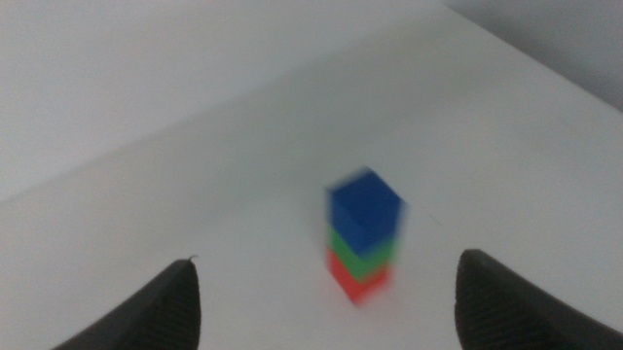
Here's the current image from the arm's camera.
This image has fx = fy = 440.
- Guess how far the blurred blue cube seen at (365, 208) is from the lens. Tell me briefly.
- Approximately 15.5 in.
- I want to know how far pixel (453, 316) is from the blurred blue cube seen at (365, 208). Tell me briefly.
- Approximately 7.4 in.
- How do pixel (423, 39) and pixel (263, 320) compare, which is closer to the camera? Answer in a sentence.
- I'd say pixel (263, 320).
- Say the depth of pixel (453, 316). Tell me briefly.
- About 19.0 in.
- What distance separates pixel (74, 261) from the camera? Answer in a sentence.
- The camera is 21.2 in from pixel (74, 261).
- Guess how far pixel (468, 211) is from the lens. Answer in a sentence.
- Its depth is about 22.5 in.
- Give the 3D distance separating pixel (482, 217) and pixel (437, 181). Tell me briefly.
- Estimated: 3.0 in.
- Camera-to-pixel (482, 217) range? Tell me briefly.
- Around 22.2 in.
